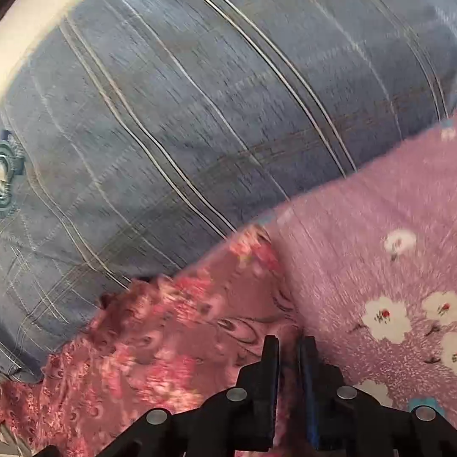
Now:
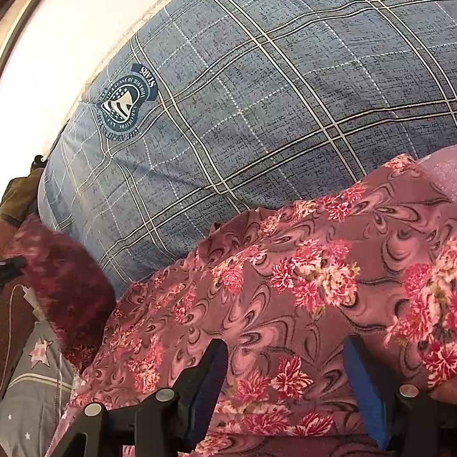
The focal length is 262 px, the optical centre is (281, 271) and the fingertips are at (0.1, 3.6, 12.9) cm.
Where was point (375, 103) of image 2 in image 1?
[228, 149]
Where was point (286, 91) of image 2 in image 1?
[135, 152]
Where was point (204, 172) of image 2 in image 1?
[77, 249]
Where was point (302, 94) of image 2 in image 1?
[151, 153]
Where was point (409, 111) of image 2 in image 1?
[271, 150]
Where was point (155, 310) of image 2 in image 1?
[72, 390]
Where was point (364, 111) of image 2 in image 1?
[217, 160]
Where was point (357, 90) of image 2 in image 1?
[208, 137]
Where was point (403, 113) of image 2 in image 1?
[264, 154]
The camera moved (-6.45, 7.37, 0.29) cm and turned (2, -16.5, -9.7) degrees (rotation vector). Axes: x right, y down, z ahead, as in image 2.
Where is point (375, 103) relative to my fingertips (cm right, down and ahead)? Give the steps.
Same point in image 1: (228, 149)
Lens distortion: too large to triangulate
Depth ≈ 22.7 cm
Right of the camera ≈ 10.1 cm
Down from the camera ≈ -18.2 cm
Offset = (right, down, depth) - fingertips = (10.1, -18.2, 22.7) - (0.1, 3.6, 12.9) = (10.0, -21.8, 9.8) cm
Between the fingers? no
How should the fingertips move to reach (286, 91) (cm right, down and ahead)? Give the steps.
Same point in image 1: (135, 152)
Lens distortion: too large to triangulate
Depth ≈ 24.5 cm
Right of the camera ≈ 0.5 cm
Down from the camera ≈ -20.4 cm
Offset = (right, down, depth) - fingertips = (0.5, -20.4, 24.5) - (0.1, 3.6, 12.9) = (0.4, -24.0, 11.6) cm
Between the fingers? no
